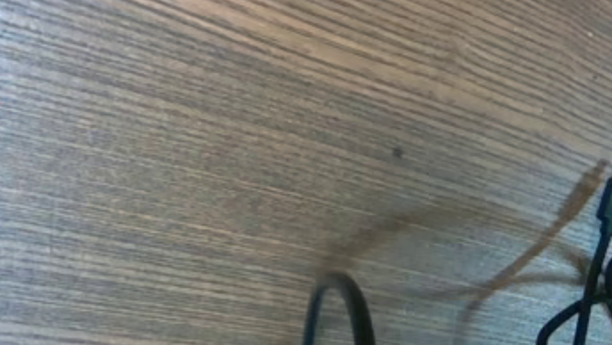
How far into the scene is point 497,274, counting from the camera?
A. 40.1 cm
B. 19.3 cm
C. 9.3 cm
B
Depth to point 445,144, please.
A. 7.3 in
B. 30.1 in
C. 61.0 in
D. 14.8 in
A
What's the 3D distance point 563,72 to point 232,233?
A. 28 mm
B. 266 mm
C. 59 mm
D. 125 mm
D
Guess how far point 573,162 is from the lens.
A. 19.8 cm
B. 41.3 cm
A
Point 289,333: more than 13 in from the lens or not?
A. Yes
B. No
B
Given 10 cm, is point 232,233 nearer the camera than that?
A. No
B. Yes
A
